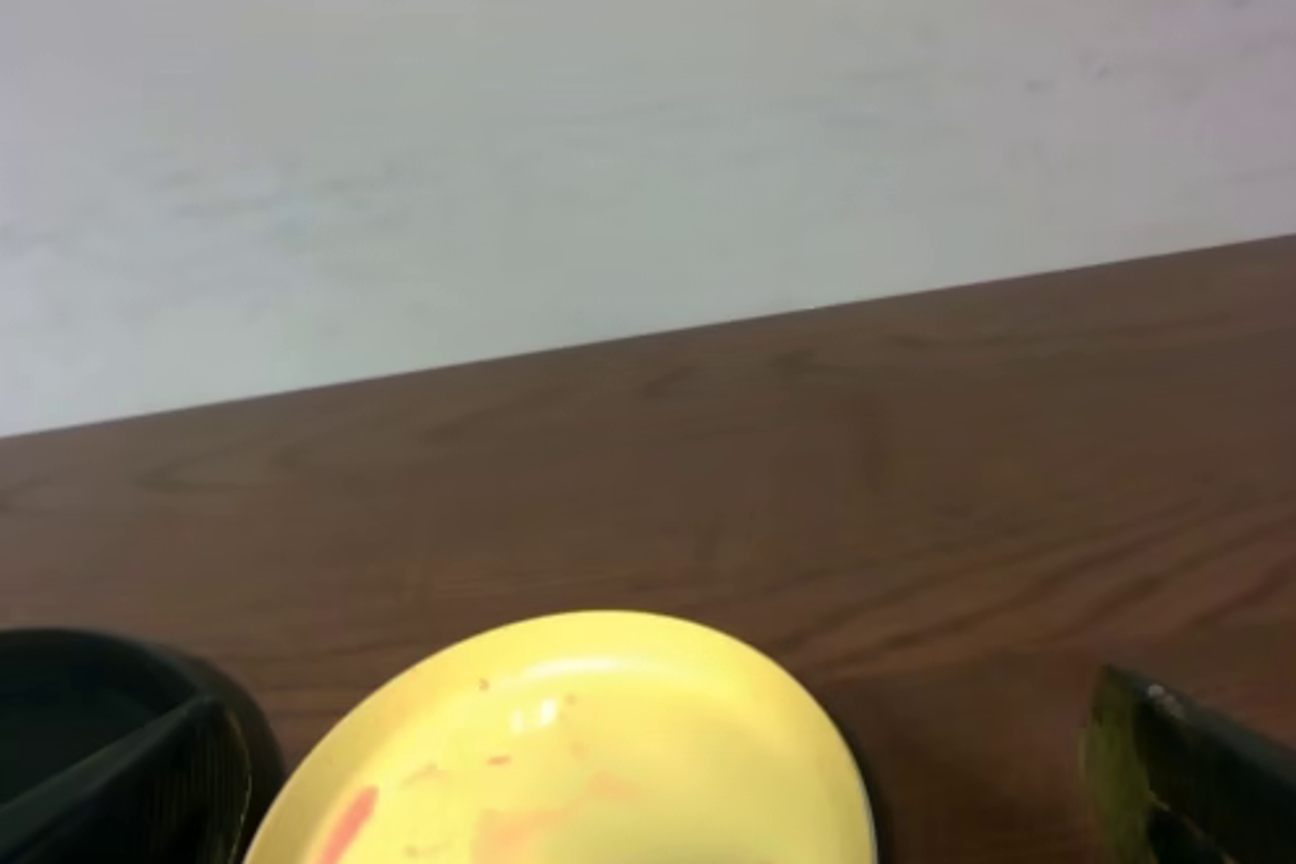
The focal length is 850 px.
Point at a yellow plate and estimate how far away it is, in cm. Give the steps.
Pixel: (590, 768)
Opposite edges: (302, 764), (854, 764)
Span in pixels = 854 − 302 = 552 px
Physical span ≈ 18.7 cm
Depth = focal length × physical span ÷ span in pixels = 850 × 18.7 ÷ 552 = 28.8 cm
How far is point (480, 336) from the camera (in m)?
0.629
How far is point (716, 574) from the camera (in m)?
0.395
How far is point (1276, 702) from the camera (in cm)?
29.0
